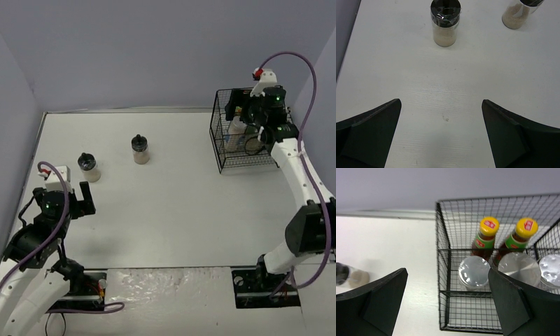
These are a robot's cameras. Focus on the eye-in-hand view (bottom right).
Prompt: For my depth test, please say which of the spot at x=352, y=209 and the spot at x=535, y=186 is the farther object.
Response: The spot at x=352, y=209 lies farther out.

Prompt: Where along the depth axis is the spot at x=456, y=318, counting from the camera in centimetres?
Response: That's 38.3 centimetres.

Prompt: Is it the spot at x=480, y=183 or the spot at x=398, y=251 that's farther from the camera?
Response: The spot at x=398, y=251 is further.

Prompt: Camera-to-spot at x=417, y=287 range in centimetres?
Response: Roughly 43.1 centimetres.

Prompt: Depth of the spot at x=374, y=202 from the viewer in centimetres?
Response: 54.4 centimetres or so.

